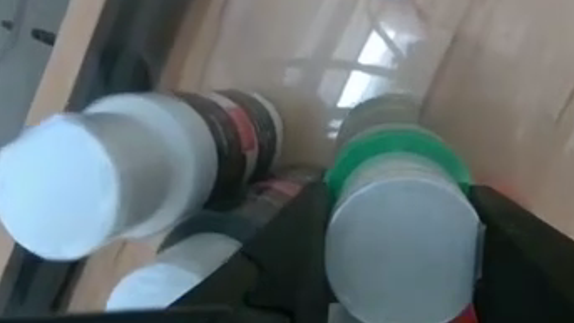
Input: The small green bottle located at (399, 233) from point (97, 72), distance?
Output: Around 14.9 cm, point to point.
Input: Tell me how far it is between point (74, 104) and point (226, 52).
Output: Approximately 5.7 cm.
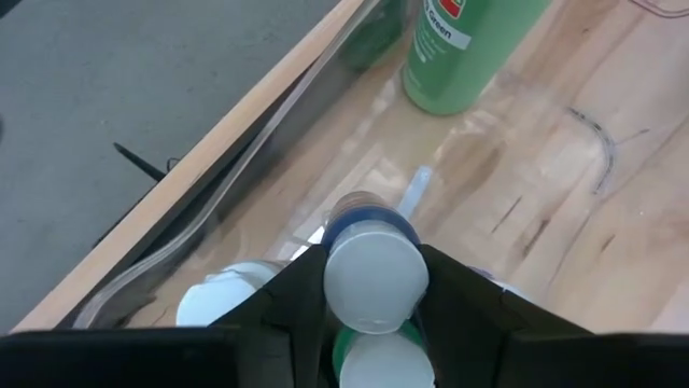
Input: Point (27, 31) from the white cap located at (374, 264), distance?
Output: Around 159.8 cm, point to point.
Input: Tell me how far it is between point (240, 65) and point (424, 356).
Output: Approximately 118.5 cm.
